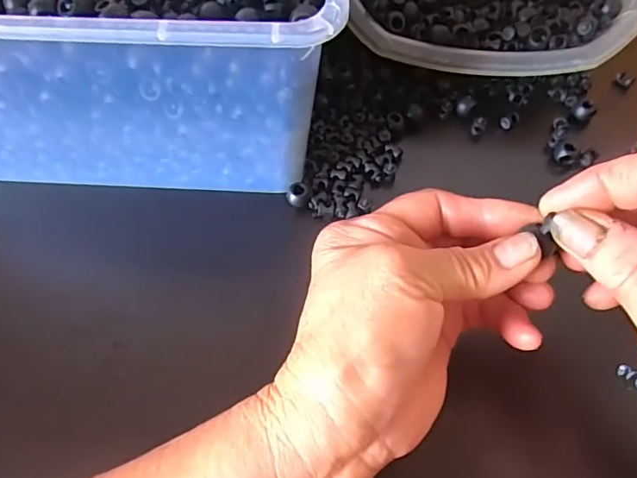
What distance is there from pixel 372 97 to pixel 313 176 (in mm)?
79

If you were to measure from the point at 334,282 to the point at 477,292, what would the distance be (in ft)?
0.19

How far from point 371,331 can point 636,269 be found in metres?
0.09

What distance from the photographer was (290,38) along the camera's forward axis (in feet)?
0.64

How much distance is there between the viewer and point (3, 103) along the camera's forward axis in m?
0.25

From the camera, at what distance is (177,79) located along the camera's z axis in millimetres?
234

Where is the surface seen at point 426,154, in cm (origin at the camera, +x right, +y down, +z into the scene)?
(7.6, -6.0, 35.3)

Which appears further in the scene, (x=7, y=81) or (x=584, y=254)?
(x=7, y=81)

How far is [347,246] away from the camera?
0.20 m

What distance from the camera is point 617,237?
18.0 centimetres

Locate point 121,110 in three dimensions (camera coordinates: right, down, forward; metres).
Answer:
(-0.101, -0.066, 0.253)

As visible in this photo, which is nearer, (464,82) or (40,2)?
(40,2)

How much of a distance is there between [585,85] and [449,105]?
0.10 metres

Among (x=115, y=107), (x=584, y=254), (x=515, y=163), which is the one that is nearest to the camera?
(x=584, y=254)

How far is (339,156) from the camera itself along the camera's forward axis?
1.095 ft

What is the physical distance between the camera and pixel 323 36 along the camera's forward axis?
19.5cm

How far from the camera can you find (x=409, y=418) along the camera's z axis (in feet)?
0.61

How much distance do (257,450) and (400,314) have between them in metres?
0.07

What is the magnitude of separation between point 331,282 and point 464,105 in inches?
8.55

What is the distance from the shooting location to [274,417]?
178mm

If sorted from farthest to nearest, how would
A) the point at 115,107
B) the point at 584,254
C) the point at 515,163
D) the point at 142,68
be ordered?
the point at 515,163 → the point at 115,107 → the point at 142,68 → the point at 584,254

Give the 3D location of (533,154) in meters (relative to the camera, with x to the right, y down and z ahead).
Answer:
(0.152, -0.060, 0.354)

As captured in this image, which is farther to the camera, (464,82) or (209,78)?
(464,82)
